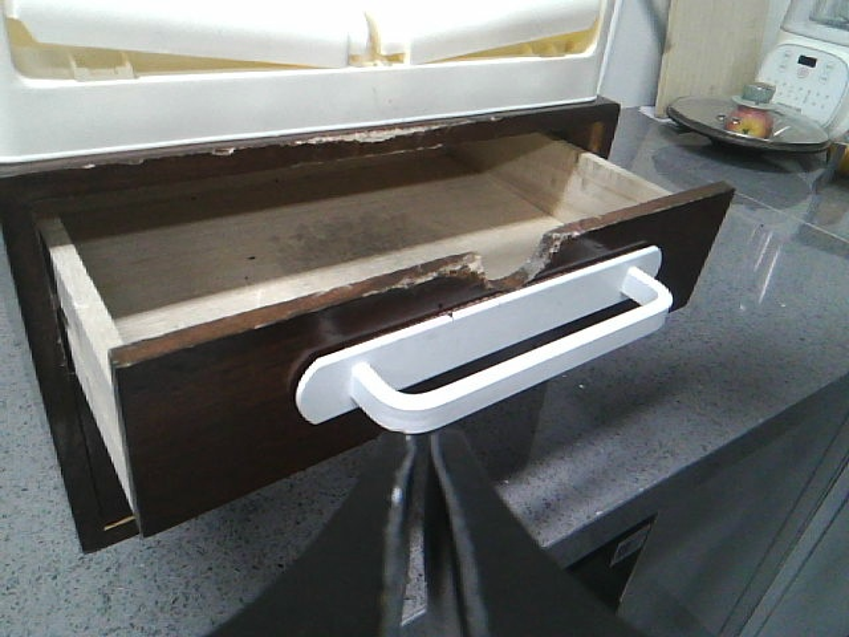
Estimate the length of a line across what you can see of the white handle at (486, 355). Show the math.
Physical size ≈ 3.8 cm
Edge pixels: (471, 307), (501, 399)
Size in the image = √((501 − 471)² + (399 − 307)²) = 97 px
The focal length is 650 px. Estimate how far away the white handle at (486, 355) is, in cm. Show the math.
Depth = focal length × physical size / size in the image = 650 × 3.8 / 97 = 25.5 cm
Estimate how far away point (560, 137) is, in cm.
44.1
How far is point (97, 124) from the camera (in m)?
0.254
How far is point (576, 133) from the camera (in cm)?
42.8
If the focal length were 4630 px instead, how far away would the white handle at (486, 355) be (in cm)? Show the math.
Depth = focal length × physical size / size in the image = 4630 × 3.8 / 97 = 181.4 cm
